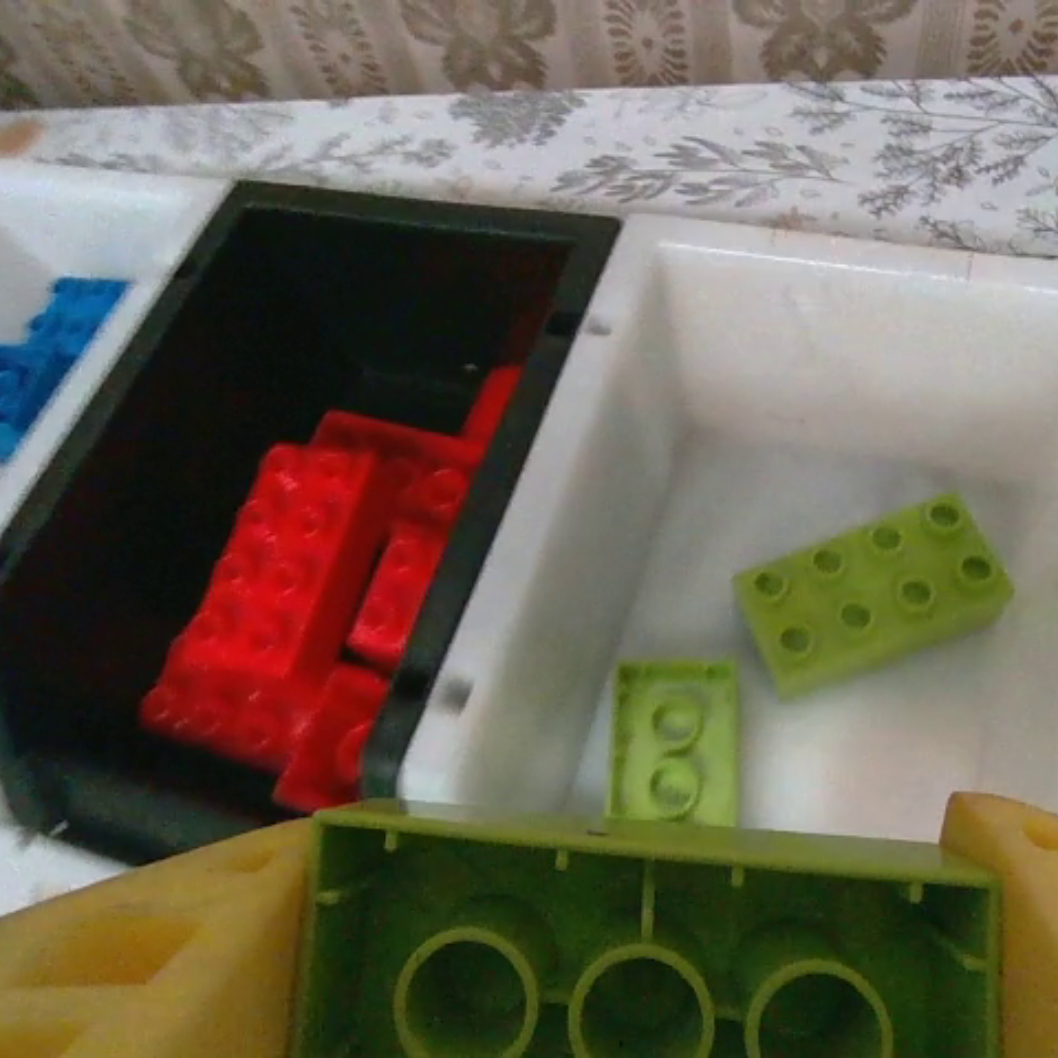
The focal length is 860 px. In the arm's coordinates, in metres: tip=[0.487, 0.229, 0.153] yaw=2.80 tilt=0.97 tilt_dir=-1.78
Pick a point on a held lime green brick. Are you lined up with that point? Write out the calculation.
Held lime green brick: at (631, 973)
Spot straight below the gripper: (636, 856)
Offset right in the picture ≈ 0.001 m
Offset up in the picture ≈ -0.012 m
Picture right, in the arm's axes = (cos(yaw), sin(yaw)) = (cos(2.80), sin(2.80)) = (-0.942, 0.335)
Picture up, in the arm's axes = (-sin(yaw), cos(yaw)) = (-0.335, -0.942)
Move = offset right × picture right + offset up × picture up = 0.001 × (-0.942, 0.335) + (-0.012) × (-0.335, -0.942) = (0.003, 0.012) m
Goal = tip + move = (0.487, 0.229) + (0.003, 0.012) = (0.490, 0.241) m
Distance to move = √(0.003² + 0.012²) = 0.012 m
Lined up (within 0.02 m)? 0.012 < 0.02, so yes
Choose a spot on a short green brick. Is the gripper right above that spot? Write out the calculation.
Short green brick: at (675, 737)
Spot straight below the gripper: (636, 856)
Offset right in the picture ≈ -0.010 m, ignoring height (the point only appears right of the landing spot because of the viewpoint)
Offset up in the picture ≈ 0.046 m
Picture right, in the arm's axes = (cos(yaw), sin(yaw)) = (cos(2.80), sin(2.80)) = (-0.942, 0.335)
Picture up, in the arm's axes = (-sin(yaw), cos(yaw)) = (-0.335, -0.942)
Move = offset right × picture right + offset up × picture up = -0.010 × (-0.942, 0.335) + 0.046 × (-0.335, -0.942) = (-0.006, -0.047) m
Goal = tip + move = (0.487, 0.229) + (-0.006, -0.047) = (0.481, 0.182) m
Distance to move = √((-0.006)² + (-0.047)²) = 0.047 m
Lined up (within 0.02 m)? 0.047 ≥ 0.02, so no
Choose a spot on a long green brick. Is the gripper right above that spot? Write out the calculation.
Long green brick: at (878, 589)
Spot straight below the gripper: (636, 856)
Offset right in the picture ≈ 0.044 m
Offset up in the picture ≈ 0.077 m
Picture right, in the arm's axes = (cos(yaw), sin(yaw)) = (cos(2.80), sin(2.80)) = (-0.942, 0.335)
Picture up, in the arm's axes = (-sin(yaw), cos(yaw)) = (-0.335, -0.942)
Move = offset right × picture right + offset up × picture up = 0.044 × (-0.942, 0.335) + 0.077 × (-0.335, -0.942) = (-0.067, -0.058) m
Goal = tip + move = (0.487, 0.229) + (-0.067, -0.058) = (0.420, 0.171) m
Distance to move = √((-0.067)² + (-0.058)²) = 0.089 m
Lined up (within 0.02 m)? 0.089 ≥ 0.02, so no
